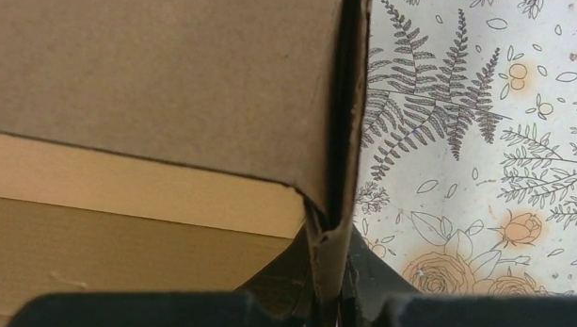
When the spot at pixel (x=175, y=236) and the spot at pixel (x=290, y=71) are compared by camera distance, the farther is the spot at pixel (x=175, y=236).
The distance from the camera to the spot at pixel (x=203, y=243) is 9 inches.
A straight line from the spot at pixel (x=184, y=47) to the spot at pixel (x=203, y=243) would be 7 inches long.
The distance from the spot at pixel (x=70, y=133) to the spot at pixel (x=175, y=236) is 7 inches.
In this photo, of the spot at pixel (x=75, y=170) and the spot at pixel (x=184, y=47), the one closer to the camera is the spot at pixel (x=184, y=47).
